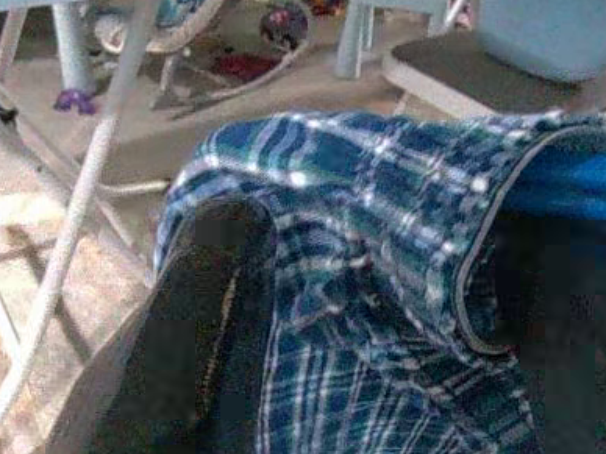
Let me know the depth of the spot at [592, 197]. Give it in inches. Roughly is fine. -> It's 3 inches away.
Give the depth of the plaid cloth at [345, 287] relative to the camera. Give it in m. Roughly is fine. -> About 0.10 metres.
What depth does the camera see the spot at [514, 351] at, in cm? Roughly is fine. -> Estimated at 8 centimetres.
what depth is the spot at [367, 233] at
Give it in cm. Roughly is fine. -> The depth is 9 centimetres.
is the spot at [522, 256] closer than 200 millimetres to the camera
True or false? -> True.
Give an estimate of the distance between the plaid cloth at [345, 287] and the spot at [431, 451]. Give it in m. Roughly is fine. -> 0.05 metres or so.
